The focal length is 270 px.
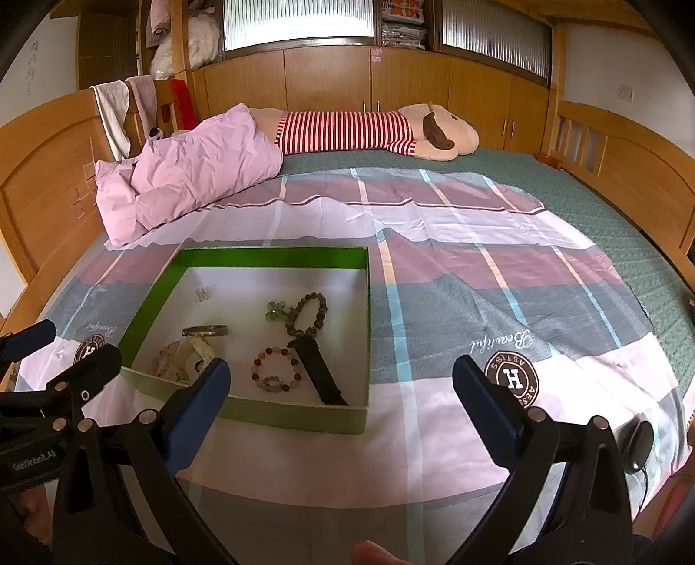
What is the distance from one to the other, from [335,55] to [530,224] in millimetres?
1038

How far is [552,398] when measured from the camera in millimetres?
224

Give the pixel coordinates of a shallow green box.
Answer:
[296,420]

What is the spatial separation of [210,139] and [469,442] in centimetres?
85.2

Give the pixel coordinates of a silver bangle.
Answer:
(206,331)

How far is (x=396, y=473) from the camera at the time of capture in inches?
7.66

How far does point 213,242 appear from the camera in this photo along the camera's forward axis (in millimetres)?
484

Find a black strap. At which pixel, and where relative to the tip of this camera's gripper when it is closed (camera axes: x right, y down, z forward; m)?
(315, 370), offset (-0.029, 0.051, 0.127)

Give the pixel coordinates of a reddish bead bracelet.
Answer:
[276,367]

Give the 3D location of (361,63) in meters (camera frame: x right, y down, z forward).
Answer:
(0.079, -0.968, 0.888)

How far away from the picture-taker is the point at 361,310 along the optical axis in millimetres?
346

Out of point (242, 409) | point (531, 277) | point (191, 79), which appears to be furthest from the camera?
point (191, 79)

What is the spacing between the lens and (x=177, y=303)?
33.2 cm

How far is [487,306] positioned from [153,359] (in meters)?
0.444

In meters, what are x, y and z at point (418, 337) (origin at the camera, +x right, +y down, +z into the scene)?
(0.090, 0.066, 0.311)

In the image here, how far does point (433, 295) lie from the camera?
0.362 meters

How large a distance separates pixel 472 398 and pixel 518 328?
273 mm

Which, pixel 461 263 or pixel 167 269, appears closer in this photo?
pixel 167 269

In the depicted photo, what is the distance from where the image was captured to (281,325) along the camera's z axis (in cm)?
32.9

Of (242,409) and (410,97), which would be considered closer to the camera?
(242,409)

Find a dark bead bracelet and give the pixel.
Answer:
(306, 311)

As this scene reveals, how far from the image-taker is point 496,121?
1053 mm
